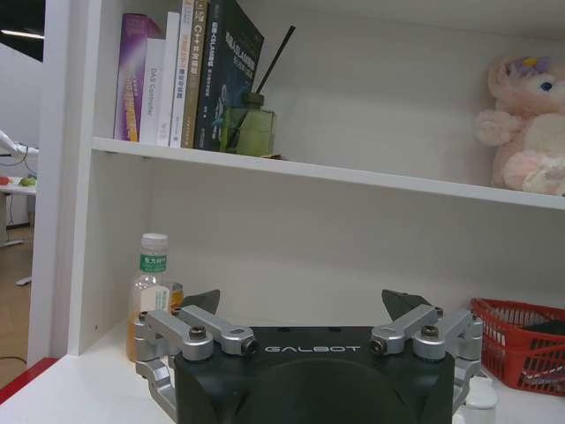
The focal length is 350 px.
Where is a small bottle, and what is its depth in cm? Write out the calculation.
Location: (147, 295)
Endpoints: (130, 296), (169, 299)
Size in pixels = √((169 - 130)² + (299 - 296)²) = 39 px
Physical size ≈ 6.0 cm
Depth = focal length × physical size / size in pixels = 350 × 6.0 / 39 = 53.8 cm
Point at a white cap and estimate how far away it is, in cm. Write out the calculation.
Location: (152, 240)
Endpoints: (141, 241), (167, 241)
Size in pixels = 167 - 141 = 26 px
Physical size ≈ 3.9 cm
Depth = focal length × physical size / size in pixels = 350 × 3.9 / 26 = 52.5 cm
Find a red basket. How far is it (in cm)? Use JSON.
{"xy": [524, 358], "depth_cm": 60.1}
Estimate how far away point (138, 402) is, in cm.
46.0
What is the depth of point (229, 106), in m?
0.629
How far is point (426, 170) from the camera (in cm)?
74.4
